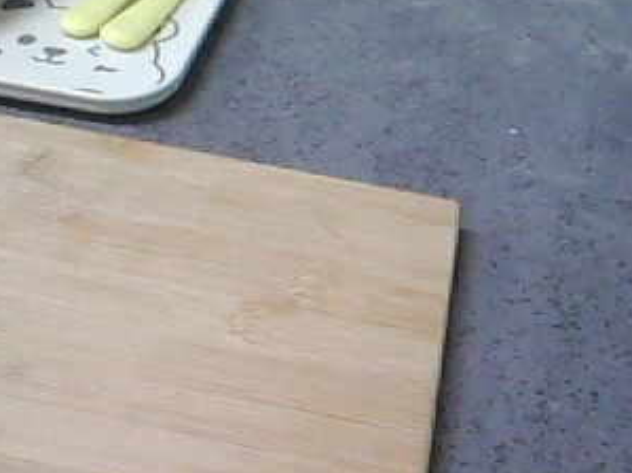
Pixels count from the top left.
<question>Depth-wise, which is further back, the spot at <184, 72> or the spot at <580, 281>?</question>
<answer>The spot at <184, 72>.</answer>
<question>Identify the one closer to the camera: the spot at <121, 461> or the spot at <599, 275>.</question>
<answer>The spot at <121, 461>.</answer>
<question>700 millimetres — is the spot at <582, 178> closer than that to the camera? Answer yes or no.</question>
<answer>Yes.</answer>
